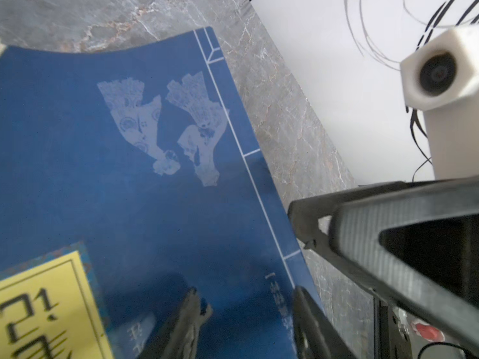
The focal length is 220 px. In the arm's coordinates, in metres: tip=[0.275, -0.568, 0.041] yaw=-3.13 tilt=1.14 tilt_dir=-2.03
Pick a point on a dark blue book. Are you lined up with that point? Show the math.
Dark blue book: at (111, 202)
Going straight down, the gripper lands at: (217, 297)
Error right in the image: about -0.053 m
Error up in the image: about 0.036 m
Image right, in the arm's axes = (cos(yaw), sin(yaw)) = (cos(-3.13), sin(-3.13)) = (-1.000, -0.012)
Image up, in the arm's axes = (-sin(yaw), cos(yaw)) = (0.012, -1.000)
Move = error right * image right + error up * image up = -0.053 * (-1.000, -0.012) + 0.036 * (0.012, -1.000) = (0.053, -0.035) m
Goal = tip + move = (0.275, -0.568) + (0.053, -0.035) = (0.328, -0.603) m
Length of the move = sqrt(0.053^2 + (-0.035)^2) = 0.064 m
Lined up (within 0.02 m)? 0.064 >= 0.02, so no
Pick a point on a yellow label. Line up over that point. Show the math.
Yellow label: at (29, 319)
Going straight down, the gripper lands at: (217, 297)
Error right in the image: about -0.066 m
Error up in the image: about -0.005 m
Image right, in the arm's axes = (cos(yaw), sin(yaw)) = (cos(-3.13), sin(-3.13)) = (-1.000, -0.012)
Image up, in the arm's axes = (-sin(yaw), cos(yaw)) = (0.012, -1.000)
Move = error right * image right + error up * image up = -0.066 * (-1.000, -0.012) + (-0.005) * (0.012, -1.000) = (0.066, 0.006) m
Goal = tip + move = (0.275, -0.568) + (0.066, 0.006) = (0.341, -0.562) m
Length of the move = sqrt(0.066^2 + 0.006^2) = 0.066 m
Already lined up (within 0.02 m)? 0.066 >= 0.02, so no
